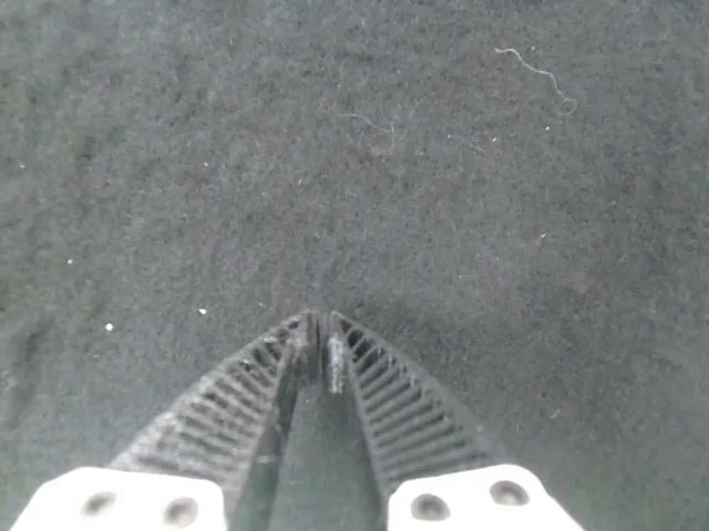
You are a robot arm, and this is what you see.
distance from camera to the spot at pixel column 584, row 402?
15.3cm

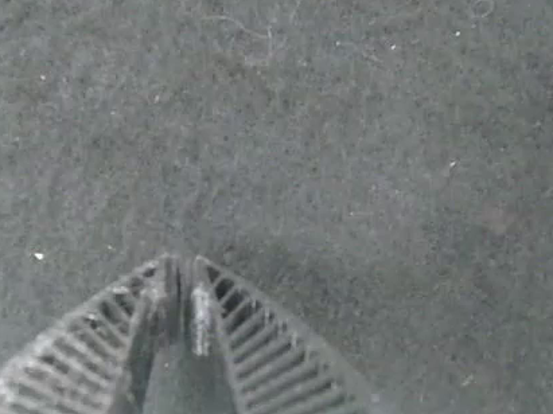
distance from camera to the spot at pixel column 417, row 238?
15.8cm

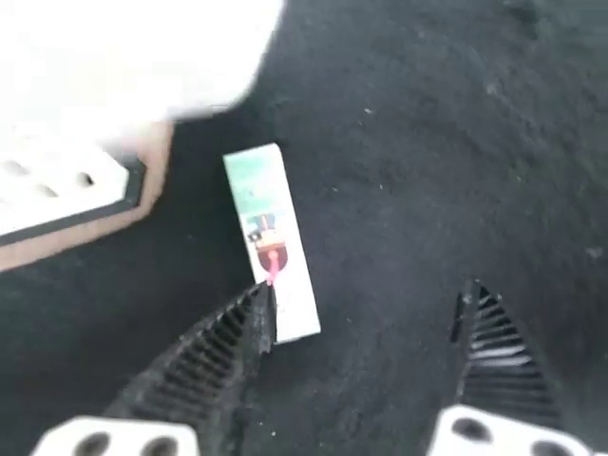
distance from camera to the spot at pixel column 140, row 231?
13.4cm

